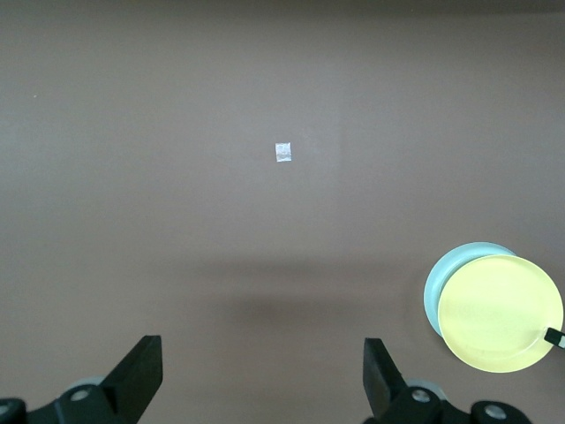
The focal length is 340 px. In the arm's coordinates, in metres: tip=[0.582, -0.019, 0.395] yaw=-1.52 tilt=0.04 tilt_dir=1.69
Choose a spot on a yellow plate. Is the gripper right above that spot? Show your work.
Yellow plate: at (499, 302)
Spot straight below the gripper: (288, 231)
Gap right in the picture: about 0.294 m
Gap up in the picture: about -0.091 m
Picture right, in the arm's axes = (cos(yaw), sin(yaw)) = (cos(-1.52), sin(-1.52)) = (0.051, -0.999)
Picture up, in the arm's axes = (-sin(yaw), cos(yaw)) = (0.999, 0.051)
Move = gap right * picture right + gap up * picture up = 0.294 * (0.051, -0.999) + (-0.091) * (0.999, 0.051) = (-0.076, -0.298) m
Goal = tip + move = (0.582, -0.019) + (-0.076, -0.298) = (0.506, -0.317) m
Length of the move = sqrt((-0.076)^2 + (-0.298)^2) = 0.308 m
Lined up (within 0.02 m)? 0.308 >= 0.02, so no
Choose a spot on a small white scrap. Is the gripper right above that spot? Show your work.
Small white scrap: at (281, 147)
Spot straight below the gripper: (288, 231)
Gap right in the picture: about -0.009 m
Gap up in the picture: about 0.136 m
Picture right, in the arm's axes = (cos(yaw), sin(yaw)) = (cos(-1.52), sin(-1.52)) = (0.051, -0.999)
Picture up, in the arm's axes = (-sin(yaw), cos(yaw)) = (0.999, 0.051)
Move = gap right * picture right + gap up * picture up = -0.009 * (0.051, -0.999) + 0.136 * (0.999, 0.051) = (0.135, 0.016) m
Goal = tip + move = (0.582, -0.019) + (0.135, 0.016) = (0.717, -0.003) m
Length of the move = sqrt(0.135^2 + 0.016^2) = 0.136 m
Lined up (within 0.02 m)? 0.136 >= 0.02, so no
